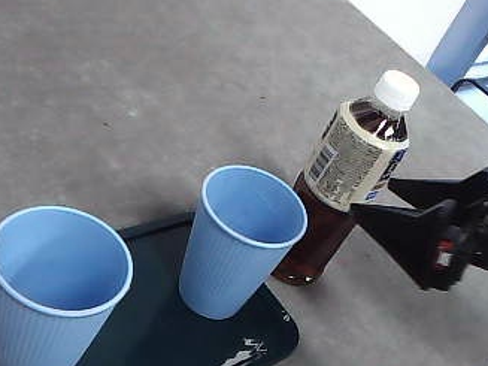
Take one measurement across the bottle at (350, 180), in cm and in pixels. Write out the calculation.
Actual size ≈ 5.9 cm
Opposite edges: (310, 158), (375, 195)
Size in pixels = √((375 − 310)² + (195 − 158)²) = 75 px
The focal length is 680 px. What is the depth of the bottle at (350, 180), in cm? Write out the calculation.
Distance from the camera = focal length × actual size ÷ size in pixels = 680 × 5.9 ÷ 75 = 53.5 cm
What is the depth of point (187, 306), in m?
0.546
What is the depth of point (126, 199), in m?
0.614
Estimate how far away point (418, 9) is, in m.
1.436
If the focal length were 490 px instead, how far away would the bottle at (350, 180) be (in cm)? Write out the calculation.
Distance from the camera = focal length × actual size ÷ size in pixels = 490 × 5.9 ÷ 75 = 38.5 cm
